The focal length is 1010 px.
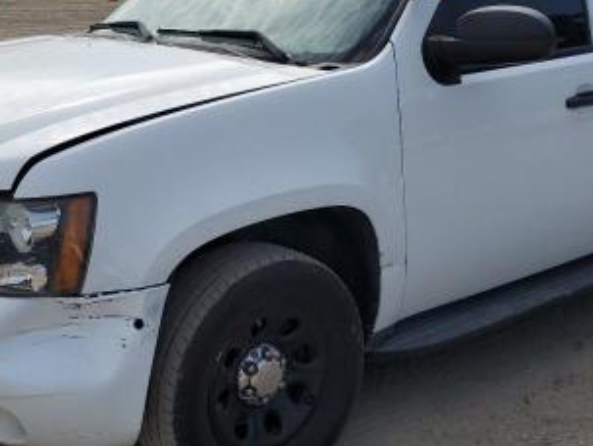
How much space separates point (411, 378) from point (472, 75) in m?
1.29

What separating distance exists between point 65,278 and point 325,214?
949 mm

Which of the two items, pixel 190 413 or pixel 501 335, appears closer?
pixel 190 413

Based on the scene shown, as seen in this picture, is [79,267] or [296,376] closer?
[79,267]

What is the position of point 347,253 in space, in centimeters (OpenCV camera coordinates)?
(17, 10, 335)

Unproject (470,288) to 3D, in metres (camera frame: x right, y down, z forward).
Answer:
(0.63, 0.23, 3.69)

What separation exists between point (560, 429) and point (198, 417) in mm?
1454

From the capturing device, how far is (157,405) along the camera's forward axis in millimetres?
2837

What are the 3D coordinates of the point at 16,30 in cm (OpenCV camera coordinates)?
(-545, -375, 1934)

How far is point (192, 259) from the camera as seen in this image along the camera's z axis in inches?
115

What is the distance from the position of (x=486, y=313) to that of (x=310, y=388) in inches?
31.6

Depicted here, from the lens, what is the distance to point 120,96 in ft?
9.52

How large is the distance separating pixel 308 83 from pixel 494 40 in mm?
633

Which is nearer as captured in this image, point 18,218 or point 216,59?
point 18,218

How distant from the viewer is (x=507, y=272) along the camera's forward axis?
3.81 metres

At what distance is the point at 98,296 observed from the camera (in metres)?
2.62

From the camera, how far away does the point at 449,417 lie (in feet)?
12.3

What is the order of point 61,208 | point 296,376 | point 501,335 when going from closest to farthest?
1. point 61,208
2. point 296,376
3. point 501,335

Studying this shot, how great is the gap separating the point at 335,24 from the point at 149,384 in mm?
1351

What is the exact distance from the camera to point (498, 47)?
3.20m

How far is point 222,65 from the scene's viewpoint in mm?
3213

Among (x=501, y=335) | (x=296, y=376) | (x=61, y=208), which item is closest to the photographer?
(x=61, y=208)

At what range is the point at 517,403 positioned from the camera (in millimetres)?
3848
